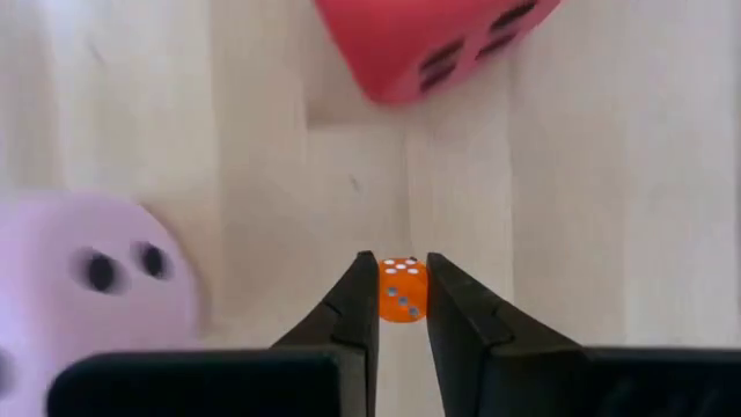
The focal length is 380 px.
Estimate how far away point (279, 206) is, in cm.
18.8
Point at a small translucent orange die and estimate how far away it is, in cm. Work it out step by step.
Position in the image: (402, 300)
Endpoints: (404, 258), (404, 322)
Apparent span = 322 - 258 = 64 px
Actual span ≈ 1.6 cm
Depth = focal length * actual span / apparent span = 380 * 1.6 / 64 = 9.5 cm
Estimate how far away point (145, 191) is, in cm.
19.7
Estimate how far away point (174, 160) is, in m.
0.194
